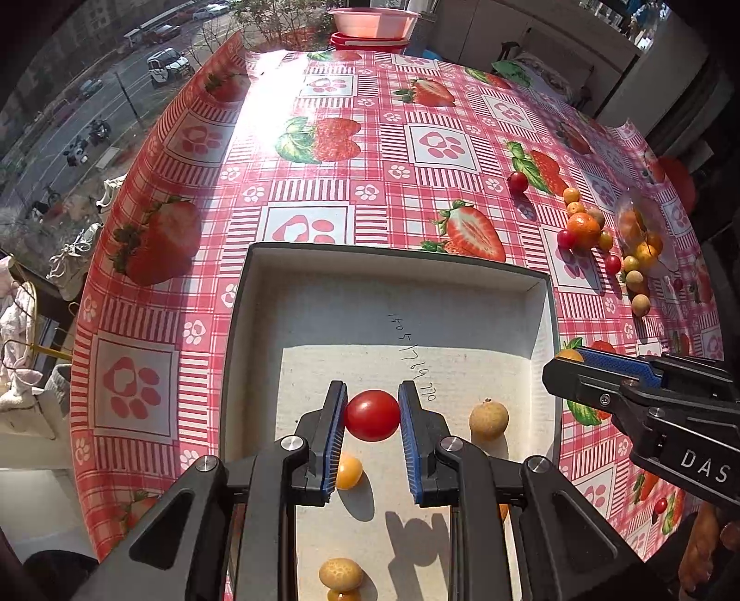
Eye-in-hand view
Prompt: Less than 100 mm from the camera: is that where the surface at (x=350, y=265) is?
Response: no

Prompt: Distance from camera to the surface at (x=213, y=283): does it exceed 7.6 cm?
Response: yes

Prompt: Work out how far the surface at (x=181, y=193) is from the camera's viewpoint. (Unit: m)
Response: about 0.194 m

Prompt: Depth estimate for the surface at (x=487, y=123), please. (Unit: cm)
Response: about 27.7 cm

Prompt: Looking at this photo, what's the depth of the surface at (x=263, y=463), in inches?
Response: about 2.7 in

